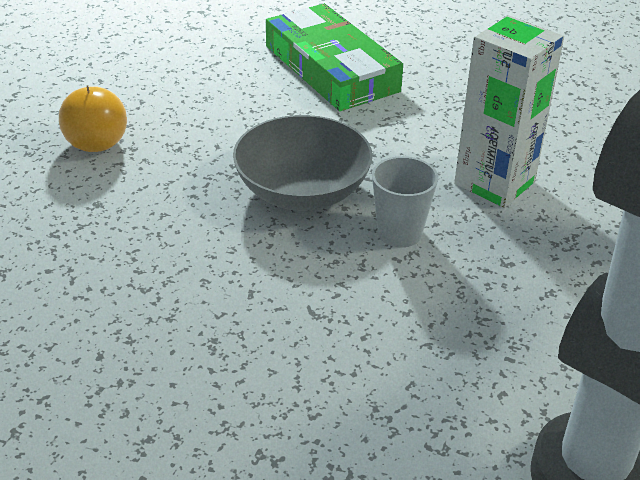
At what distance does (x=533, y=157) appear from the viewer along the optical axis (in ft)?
3.651

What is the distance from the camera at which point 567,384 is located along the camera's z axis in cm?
90.8

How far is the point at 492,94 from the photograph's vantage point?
1.042m

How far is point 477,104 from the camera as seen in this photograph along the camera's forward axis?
1.063 meters

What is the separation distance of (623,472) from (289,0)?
977 millimetres

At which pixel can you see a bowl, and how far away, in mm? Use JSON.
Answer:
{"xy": [302, 161], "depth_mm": 1166}

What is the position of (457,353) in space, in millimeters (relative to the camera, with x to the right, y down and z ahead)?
(135, 112, 937)

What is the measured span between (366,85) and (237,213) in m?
0.287

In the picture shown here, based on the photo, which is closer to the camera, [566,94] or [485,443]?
[485,443]

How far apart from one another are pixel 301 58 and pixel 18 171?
16.14 inches

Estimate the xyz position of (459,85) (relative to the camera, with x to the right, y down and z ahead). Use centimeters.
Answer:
(19.4, -21.5, 132.2)

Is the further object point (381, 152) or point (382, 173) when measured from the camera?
point (381, 152)

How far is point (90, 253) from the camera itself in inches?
41.02

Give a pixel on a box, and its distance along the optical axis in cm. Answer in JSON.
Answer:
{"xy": [334, 56], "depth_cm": 128.7}

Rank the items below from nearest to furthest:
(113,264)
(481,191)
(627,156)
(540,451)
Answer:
1. (627,156)
2. (540,451)
3. (113,264)
4. (481,191)

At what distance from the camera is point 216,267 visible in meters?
1.028

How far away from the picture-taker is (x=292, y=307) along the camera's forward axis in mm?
982

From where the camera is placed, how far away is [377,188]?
1.013 metres

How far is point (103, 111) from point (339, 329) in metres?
0.413
